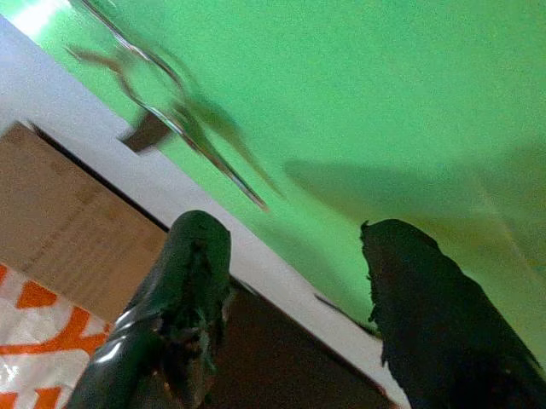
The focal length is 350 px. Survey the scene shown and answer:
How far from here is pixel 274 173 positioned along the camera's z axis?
0.127 meters

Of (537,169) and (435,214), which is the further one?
(435,214)

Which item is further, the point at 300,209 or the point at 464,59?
the point at 300,209

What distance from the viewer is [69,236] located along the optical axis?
1.650ft

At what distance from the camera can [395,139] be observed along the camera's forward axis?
79 mm

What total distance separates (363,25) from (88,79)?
0.448 ft

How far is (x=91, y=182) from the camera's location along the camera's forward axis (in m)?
0.511

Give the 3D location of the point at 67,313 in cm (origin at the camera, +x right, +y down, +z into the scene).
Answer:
(-37.0, 20.3, 62.2)

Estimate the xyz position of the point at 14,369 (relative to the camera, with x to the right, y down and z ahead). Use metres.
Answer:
(-0.448, 0.294, 0.603)

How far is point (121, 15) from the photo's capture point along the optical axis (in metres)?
0.098

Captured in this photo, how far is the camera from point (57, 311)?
0.616 meters

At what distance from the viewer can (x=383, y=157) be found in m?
0.087

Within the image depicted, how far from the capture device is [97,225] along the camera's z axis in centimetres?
51.5

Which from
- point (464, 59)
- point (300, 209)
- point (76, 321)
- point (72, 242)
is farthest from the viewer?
point (76, 321)

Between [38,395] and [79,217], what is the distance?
14.38 inches

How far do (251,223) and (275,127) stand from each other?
0.335ft

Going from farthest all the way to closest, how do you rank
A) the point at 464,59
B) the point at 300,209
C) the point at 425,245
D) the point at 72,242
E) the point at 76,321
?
the point at 76,321 > the point at 72,242 > the point at 300,209 > the point at 425,245 > the point at 464,59

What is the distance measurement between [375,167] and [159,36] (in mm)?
70

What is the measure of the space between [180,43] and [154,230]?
486mm

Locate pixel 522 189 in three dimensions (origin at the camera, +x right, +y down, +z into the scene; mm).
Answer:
(52, -2, 71)

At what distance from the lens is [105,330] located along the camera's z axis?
0.645 m

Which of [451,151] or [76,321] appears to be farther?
[76,321]
